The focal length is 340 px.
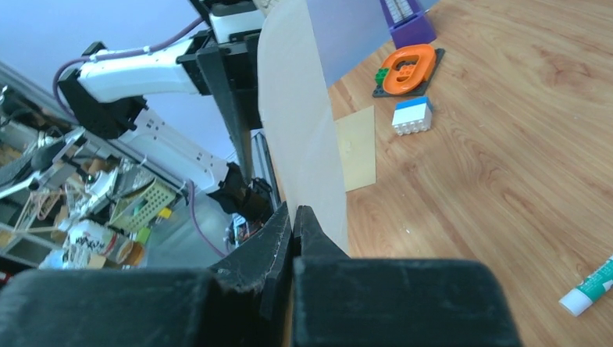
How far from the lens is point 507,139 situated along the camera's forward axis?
514 mm

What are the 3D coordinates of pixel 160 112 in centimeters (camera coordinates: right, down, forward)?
(-39.3, -16.3, 90.3)

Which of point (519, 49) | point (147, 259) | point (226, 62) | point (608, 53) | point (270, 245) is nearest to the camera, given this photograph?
point (270, 245)

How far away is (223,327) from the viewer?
4.6 cm

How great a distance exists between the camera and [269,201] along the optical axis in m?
0.781

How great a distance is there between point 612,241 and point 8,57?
1.116m

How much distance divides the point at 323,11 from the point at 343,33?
0.079 m

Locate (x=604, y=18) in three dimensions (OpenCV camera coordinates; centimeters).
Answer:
(48.2, -25.1, 53.0)

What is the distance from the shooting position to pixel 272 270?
0.254 ft

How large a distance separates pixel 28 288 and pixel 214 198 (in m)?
0.676

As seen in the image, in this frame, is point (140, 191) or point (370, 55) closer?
point (370, 55)

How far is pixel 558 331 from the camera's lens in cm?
35.5

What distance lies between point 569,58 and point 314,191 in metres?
0.591

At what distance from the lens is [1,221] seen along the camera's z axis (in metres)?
3.631

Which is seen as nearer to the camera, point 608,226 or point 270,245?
point 270,245

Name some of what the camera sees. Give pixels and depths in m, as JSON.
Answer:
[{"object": "glue stick", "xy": [597, 283], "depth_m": 0.344}, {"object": "blue-and-white brick", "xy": [413, 115], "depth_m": 0.621}]

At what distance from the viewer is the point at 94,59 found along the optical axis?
0.478m

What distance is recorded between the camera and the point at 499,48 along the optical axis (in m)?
0.626
